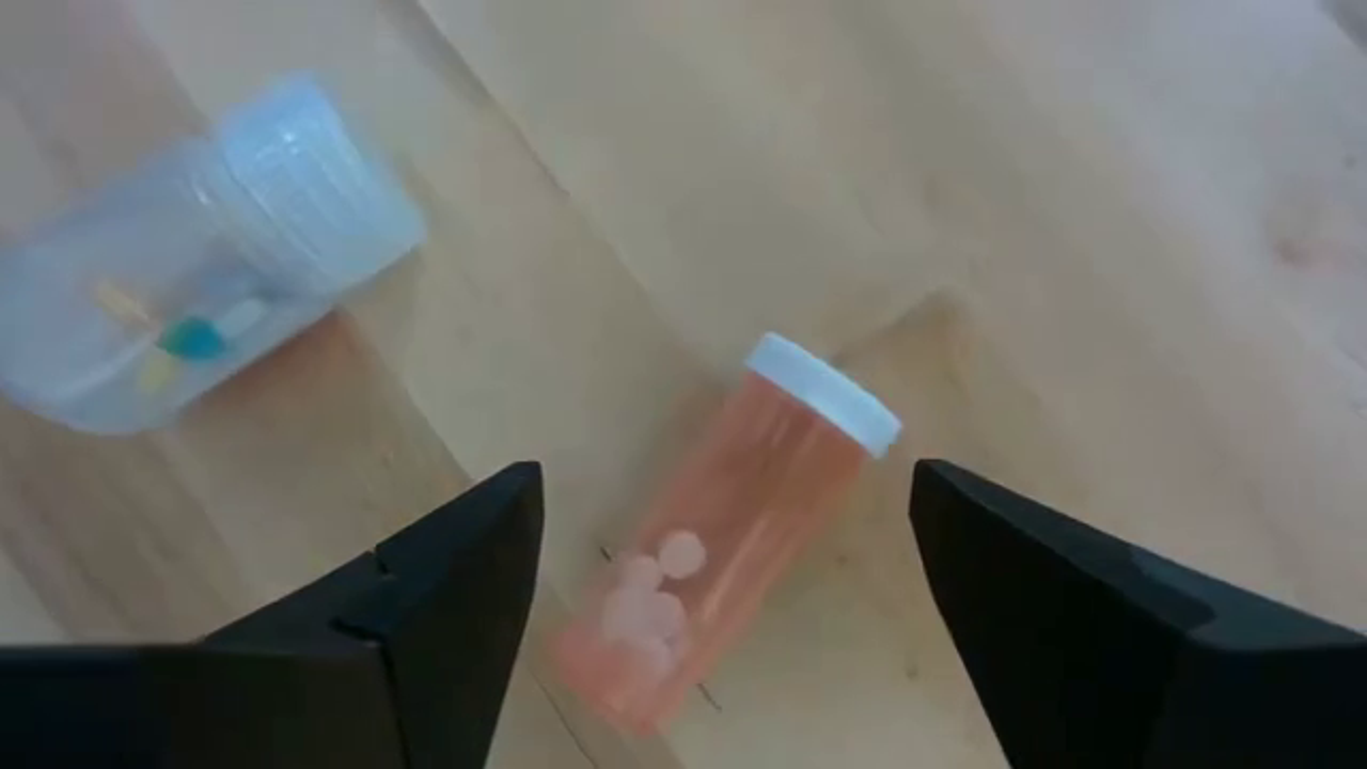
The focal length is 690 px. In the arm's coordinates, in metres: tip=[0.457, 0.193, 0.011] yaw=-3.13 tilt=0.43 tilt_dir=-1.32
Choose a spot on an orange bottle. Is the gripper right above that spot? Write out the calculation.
Orange bottle: pixel (716, 541)
Where the gripper would land: (746, 495)
Offset right in the picture ≈ -0.005 m
Offset up in the picture ≈ -0.008 m
Picture right, in the arm's axes = (cos(yaw), sin(yaw)) = (cos(-3.13), sin(-3.13)) = (-1.000, -0.012)
Picture up, in the arm's axes = (-sin(yaw), cos(yaw)) = (0.012, -1.000)
Move = offset right × picture right + offset up × picture up = -0.005 × (-1.000, -0.012) + (-0.008) × (0.012, -1.000) = (0.005, 0.008) m
Target = tip + move = (0.457, 0.193) + (0.005, 0.008) = (0.462, 0.201) m
Distance to move = √(0.005² + 0.008²) = 0.009 m
Lined up (within 0.02 m)? 0.009 < 0.02, so yes
